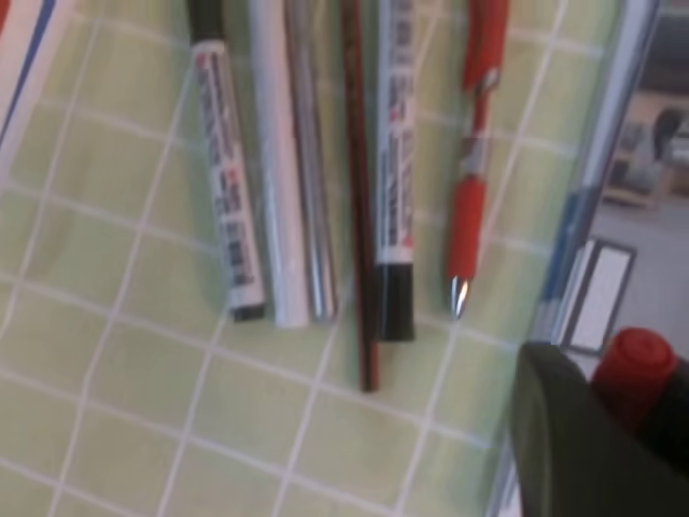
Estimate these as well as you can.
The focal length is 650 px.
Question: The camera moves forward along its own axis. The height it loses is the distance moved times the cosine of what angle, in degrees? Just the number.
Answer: 9

